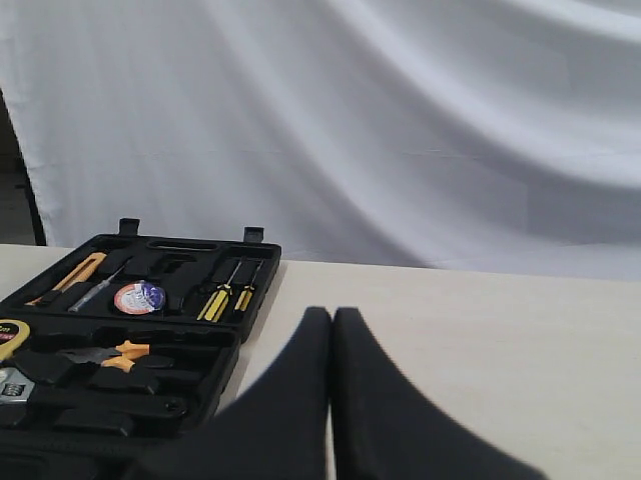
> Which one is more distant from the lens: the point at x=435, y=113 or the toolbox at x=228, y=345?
point at x=435, y=113
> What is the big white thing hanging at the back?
A white cloth or sheet.
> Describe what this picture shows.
An open black case holding various tools sits on the left of a pale tabletop, with a white cloth hanging behind it and a dark gripper in the foreground.
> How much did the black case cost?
Can't tell from the photo.
